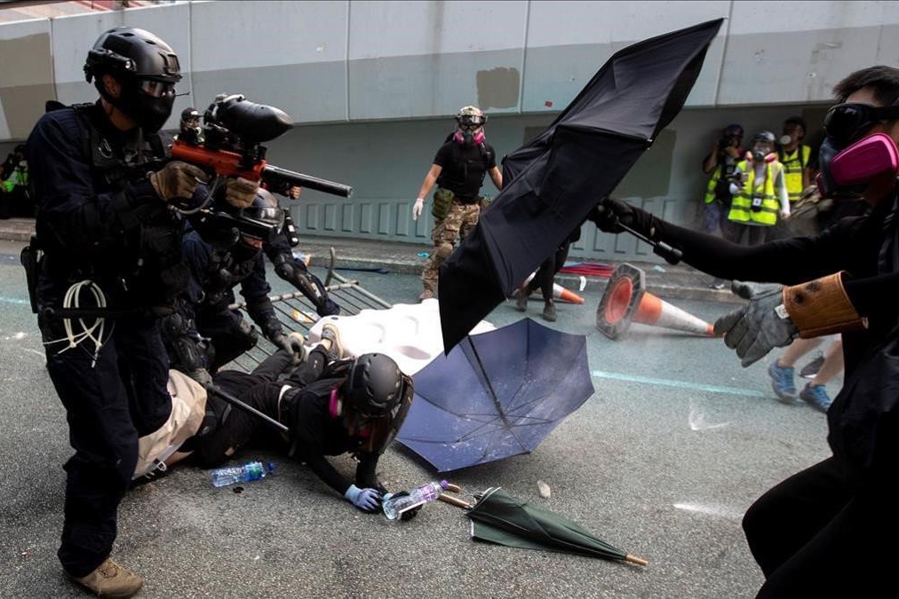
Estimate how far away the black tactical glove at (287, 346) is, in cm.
385.7
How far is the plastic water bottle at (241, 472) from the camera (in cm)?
311.9
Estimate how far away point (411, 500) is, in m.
2.90
